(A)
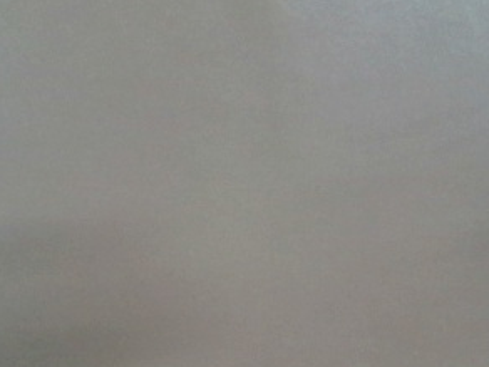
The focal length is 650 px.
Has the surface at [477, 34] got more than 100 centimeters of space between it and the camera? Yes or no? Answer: No
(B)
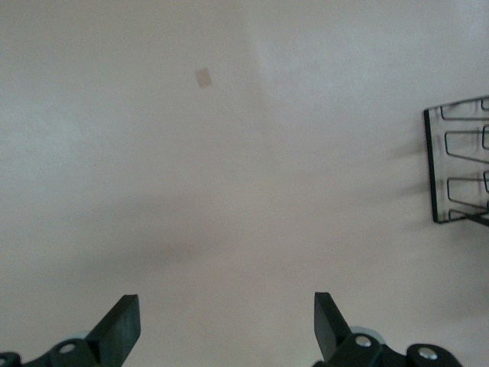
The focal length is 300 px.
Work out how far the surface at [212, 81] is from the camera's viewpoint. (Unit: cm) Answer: 51.8
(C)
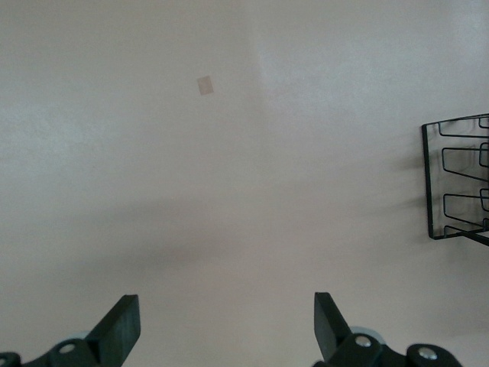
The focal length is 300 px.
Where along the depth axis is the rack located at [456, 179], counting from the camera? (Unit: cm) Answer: 56.4
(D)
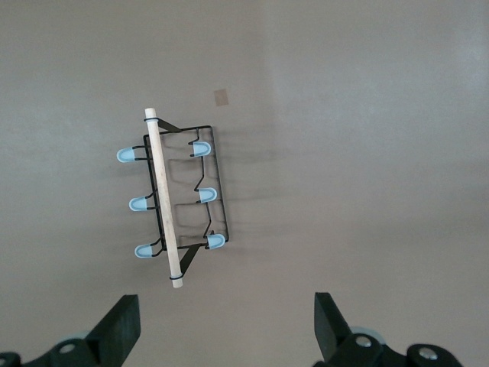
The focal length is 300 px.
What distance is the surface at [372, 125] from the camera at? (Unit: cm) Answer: 56.7
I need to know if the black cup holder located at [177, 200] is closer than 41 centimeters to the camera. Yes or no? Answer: No
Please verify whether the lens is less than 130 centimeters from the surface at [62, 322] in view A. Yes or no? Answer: Yes
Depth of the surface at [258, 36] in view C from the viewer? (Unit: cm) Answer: 51.4
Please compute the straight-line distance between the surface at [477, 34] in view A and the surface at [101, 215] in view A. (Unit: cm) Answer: 35.1
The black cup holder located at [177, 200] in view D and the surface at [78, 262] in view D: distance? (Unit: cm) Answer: 23.8
